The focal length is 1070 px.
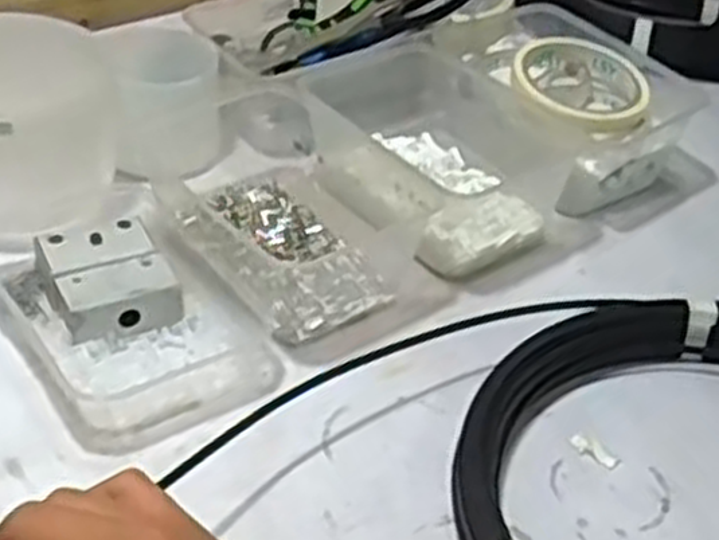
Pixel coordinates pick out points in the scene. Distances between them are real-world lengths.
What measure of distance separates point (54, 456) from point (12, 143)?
21.9cm

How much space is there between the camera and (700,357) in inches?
23.39

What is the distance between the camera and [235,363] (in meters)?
0.584

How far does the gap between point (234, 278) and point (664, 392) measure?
0.248m

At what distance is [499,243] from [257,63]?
253mm

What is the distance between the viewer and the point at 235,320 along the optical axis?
0.606m

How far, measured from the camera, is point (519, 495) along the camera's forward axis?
20.30 inches

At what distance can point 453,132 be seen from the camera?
79.2cm

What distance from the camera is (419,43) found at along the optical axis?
2.436 feet

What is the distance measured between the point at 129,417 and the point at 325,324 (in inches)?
4.96

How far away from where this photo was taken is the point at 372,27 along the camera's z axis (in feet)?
2.491

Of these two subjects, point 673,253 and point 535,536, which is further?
point 673,253

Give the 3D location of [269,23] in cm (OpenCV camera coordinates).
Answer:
(-6.7, -18.3, 80.4)

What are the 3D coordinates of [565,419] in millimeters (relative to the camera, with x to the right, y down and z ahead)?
(109, 80, 560)

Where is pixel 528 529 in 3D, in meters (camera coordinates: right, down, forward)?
(0.080, 0.124, 0.500)

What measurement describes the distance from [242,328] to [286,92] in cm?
17.3

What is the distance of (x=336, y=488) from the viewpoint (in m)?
0.520

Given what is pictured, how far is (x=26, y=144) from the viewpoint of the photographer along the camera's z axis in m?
0.657

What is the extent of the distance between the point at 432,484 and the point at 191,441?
12.4 cm

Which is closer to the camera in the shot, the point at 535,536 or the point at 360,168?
the point at 535,536
